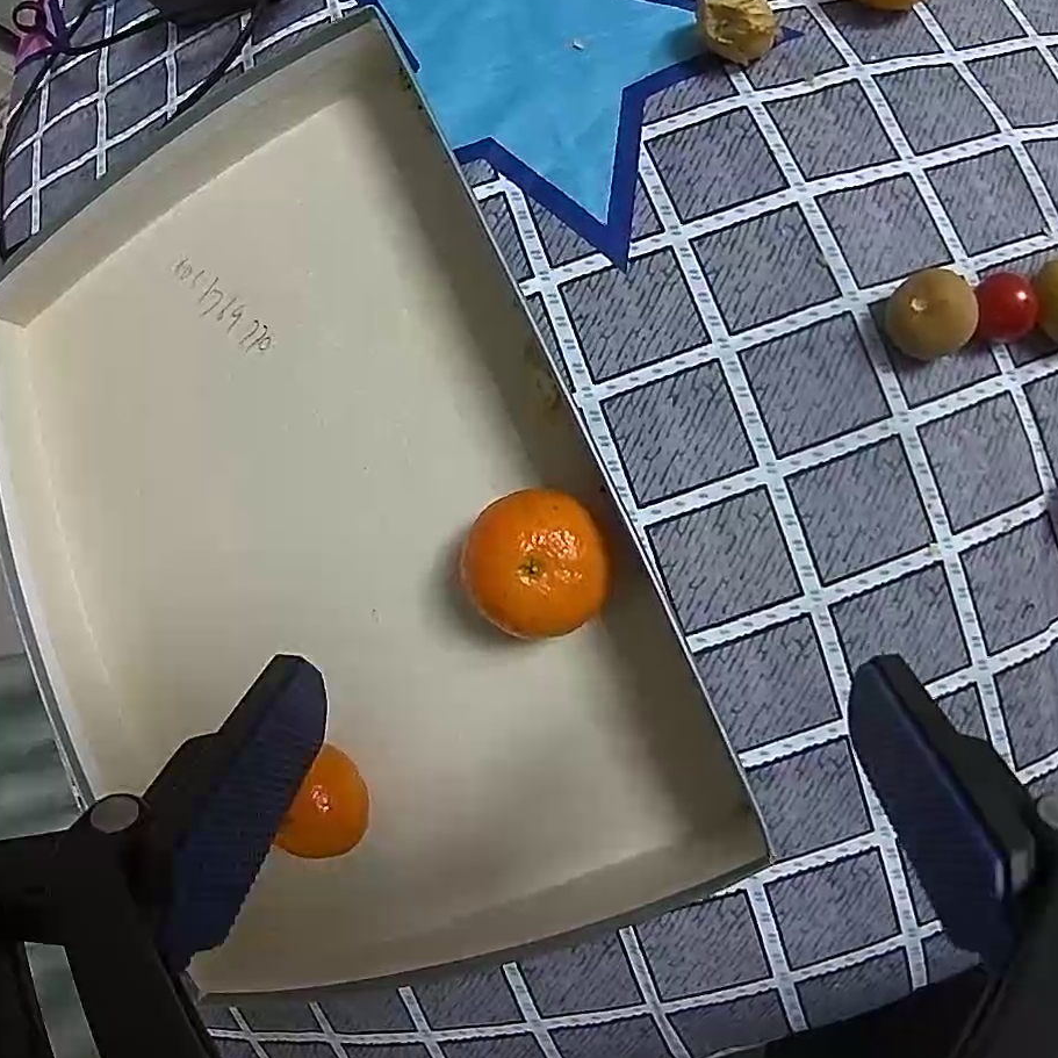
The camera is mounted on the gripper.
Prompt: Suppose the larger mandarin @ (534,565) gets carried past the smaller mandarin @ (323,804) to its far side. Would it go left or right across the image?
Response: left

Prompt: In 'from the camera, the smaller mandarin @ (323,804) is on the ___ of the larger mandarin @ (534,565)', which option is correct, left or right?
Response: left

